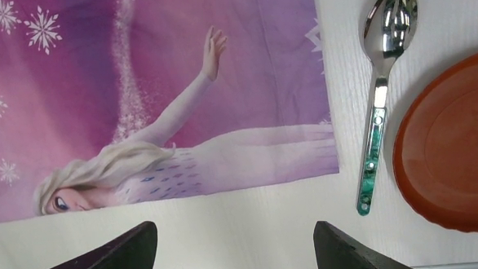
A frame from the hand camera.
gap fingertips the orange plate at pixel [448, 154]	26 centimetres
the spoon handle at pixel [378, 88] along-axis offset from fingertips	17 centimetres
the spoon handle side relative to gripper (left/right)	Right
